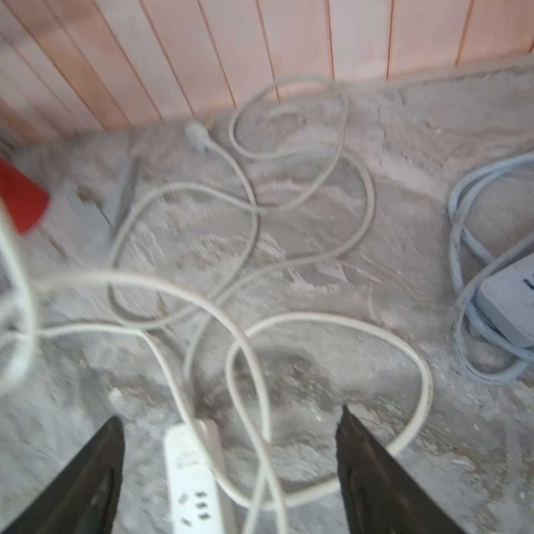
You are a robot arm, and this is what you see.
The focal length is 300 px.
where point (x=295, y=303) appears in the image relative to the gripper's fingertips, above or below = above
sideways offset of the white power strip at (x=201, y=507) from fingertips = 2.5 centimetres left
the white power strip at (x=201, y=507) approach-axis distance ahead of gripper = 6.3 centimetres
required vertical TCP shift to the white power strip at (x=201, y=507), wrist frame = 16.8 centimetres down
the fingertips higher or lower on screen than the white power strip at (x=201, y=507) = higher
